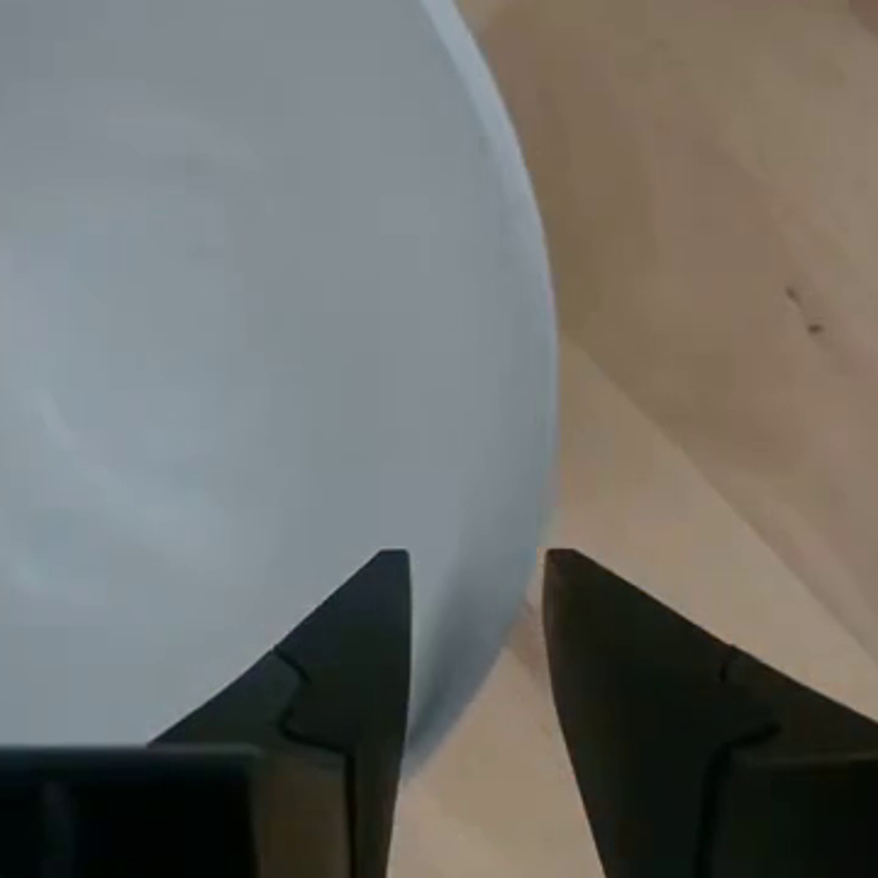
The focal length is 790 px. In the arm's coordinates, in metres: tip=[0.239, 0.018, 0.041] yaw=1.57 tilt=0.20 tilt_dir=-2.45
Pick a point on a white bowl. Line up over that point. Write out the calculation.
White bowl: pixel (96, 325)
Spot straight below the gripper: (501, 485)
Gap right in the image ≈ -0.083 m
Gap up in the image ≈ 0.032 m
Image right, in the arm's axes = (cos(yaw), sin(yaw)) = (cos(1.57), sin(1.57)) = (0.001, 1.000)
Image up, in the arm's axes = (-sin(yaw), cos(yaw)) = (-1.000, 0.001)
Move = gap right × image right + gap up × image up = -0.083 × (0.001, 1.000) + 0.032 × (-1.000, 0.001) = (-0.032, -0.083) m
New position = tip + move = (0.239, 0.018) + (-0.032, -0.083) = (0.207, -0.065) m
Length of the move = √((-0.032)² + (-0.083)²) = 0.089 m
Lined up to begin with (within 0.02 m)? 0.089 ≥ 0.02, so no
